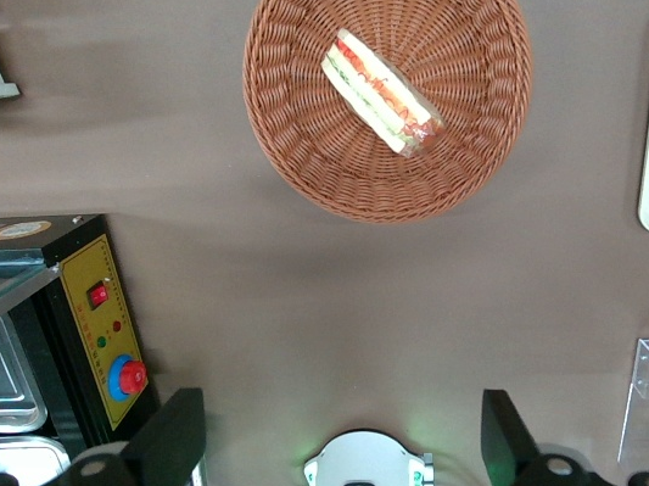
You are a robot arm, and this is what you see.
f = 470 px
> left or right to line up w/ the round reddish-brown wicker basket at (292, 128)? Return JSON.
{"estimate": "left"}
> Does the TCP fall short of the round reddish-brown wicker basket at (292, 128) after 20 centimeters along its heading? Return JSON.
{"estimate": true}
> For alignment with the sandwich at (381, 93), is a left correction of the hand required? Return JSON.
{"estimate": false}
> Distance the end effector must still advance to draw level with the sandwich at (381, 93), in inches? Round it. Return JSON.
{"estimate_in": 12}
